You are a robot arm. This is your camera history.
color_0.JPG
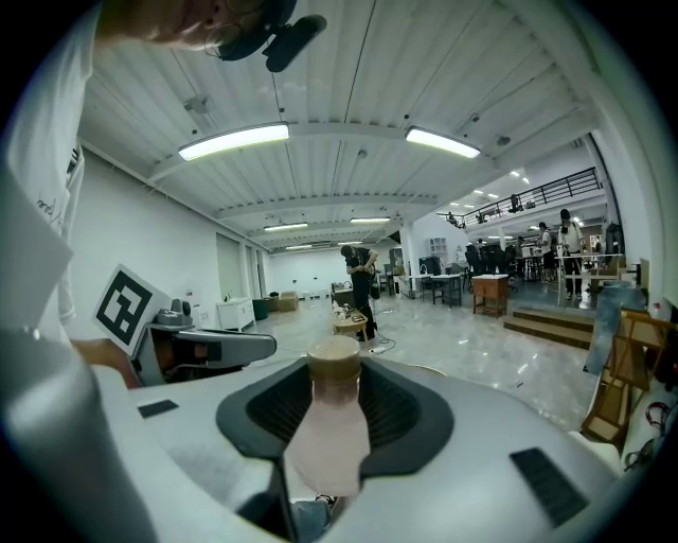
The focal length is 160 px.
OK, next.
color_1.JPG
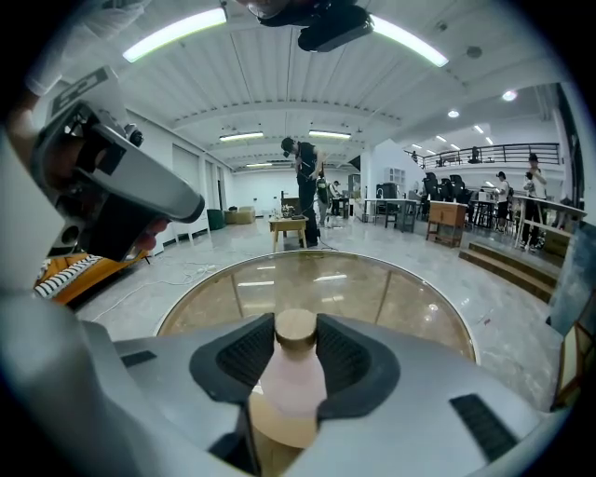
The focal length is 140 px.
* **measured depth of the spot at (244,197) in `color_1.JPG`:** 5.0 metres
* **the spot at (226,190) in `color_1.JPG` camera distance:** 4.8 metres
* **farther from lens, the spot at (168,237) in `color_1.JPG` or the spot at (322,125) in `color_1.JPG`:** The spot at (322,125) in `color_1.JPG`
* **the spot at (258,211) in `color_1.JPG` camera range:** 5.1 metres
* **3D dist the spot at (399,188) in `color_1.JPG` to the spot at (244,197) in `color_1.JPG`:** 5.7 metres
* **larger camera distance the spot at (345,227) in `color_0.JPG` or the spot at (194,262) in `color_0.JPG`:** The spot at (345,227) in `color_0.JPG`
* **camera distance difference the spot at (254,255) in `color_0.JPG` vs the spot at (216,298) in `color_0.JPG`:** 2.2 metres
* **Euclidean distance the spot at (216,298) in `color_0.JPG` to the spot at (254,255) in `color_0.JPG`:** 2.5 metres
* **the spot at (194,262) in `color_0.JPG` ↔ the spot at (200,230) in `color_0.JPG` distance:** 0.7 metres
